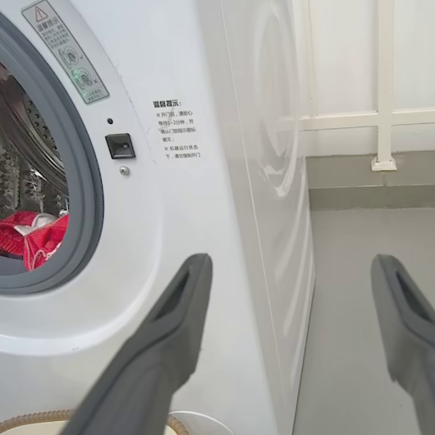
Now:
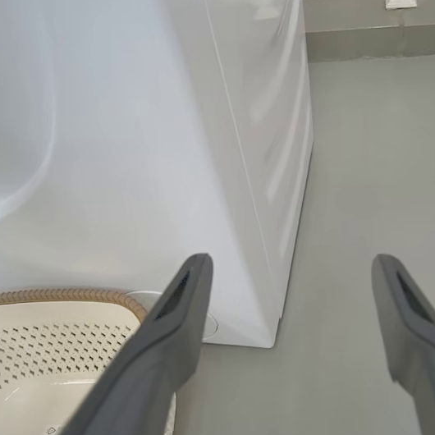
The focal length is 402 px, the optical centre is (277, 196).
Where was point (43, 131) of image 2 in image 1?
[137, 286]
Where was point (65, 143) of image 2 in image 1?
[154, 296]
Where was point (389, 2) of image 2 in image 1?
[374, 166]
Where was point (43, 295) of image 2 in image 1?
hidden
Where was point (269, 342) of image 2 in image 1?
out of view
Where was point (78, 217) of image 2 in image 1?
hidden
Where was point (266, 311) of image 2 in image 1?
[280, 431]
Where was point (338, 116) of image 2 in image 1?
[336, 259]
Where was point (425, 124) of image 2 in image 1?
[409, 267]
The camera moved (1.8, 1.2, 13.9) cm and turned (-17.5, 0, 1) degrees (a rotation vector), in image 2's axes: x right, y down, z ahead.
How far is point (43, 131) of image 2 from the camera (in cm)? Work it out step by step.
Match in image 1: (137, 286)
Lens distortion: small
With the camera's turn undone = (137, 286) rotated by (17.5, 0, -1) degrees = (141, 164)
Disparity in x = 141 - 43 = 98 px
Pixels from centre = 141 - 277 = -136 px
Depth = (focal length · move right - pixels from centre · move ahead) / disparity = (402 · 1.8 - (-136) · 13.9) / 98 = (723.6 - (-1890.4)) / 98 = 2614 / 98 = 26.7 cm
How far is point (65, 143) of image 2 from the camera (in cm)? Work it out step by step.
Match in image 1: (154, 296)
Lens distortion: small
With the camera's turn undone = (154, 296) rotated by (17.5, 0, -1) degrees = (158, 173)
Disparity in x = 158 - 65 = 93 px
Pixels from centre = 158 - 277 = -119 px
Depth = (focal length · move right - pixels from centre · move ahead) / disparity = (402 · 1.8 - (-119) · 13.9) / 93 = (723.6 - (-1654.1)) / 93 = 2377.7 / 93 = 25.6 cm
